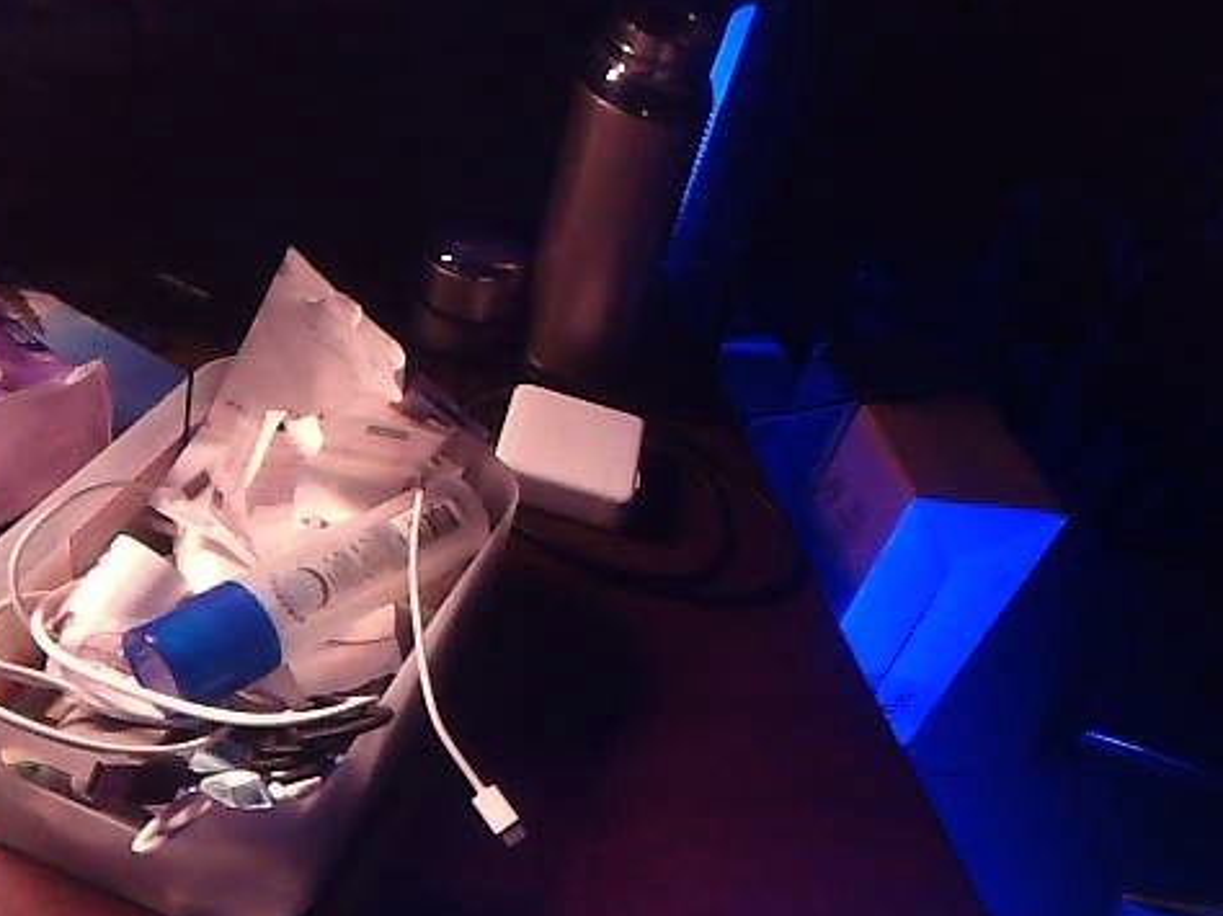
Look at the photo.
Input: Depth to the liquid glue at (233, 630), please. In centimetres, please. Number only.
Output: 41.2
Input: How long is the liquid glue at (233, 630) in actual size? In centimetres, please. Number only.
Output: 15.6
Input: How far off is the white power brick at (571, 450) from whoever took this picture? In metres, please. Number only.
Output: 0.638
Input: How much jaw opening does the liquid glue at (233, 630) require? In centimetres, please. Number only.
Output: 3.5
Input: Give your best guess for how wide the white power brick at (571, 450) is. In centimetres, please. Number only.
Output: 7.7
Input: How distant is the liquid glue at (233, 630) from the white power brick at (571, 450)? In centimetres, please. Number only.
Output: 26.6
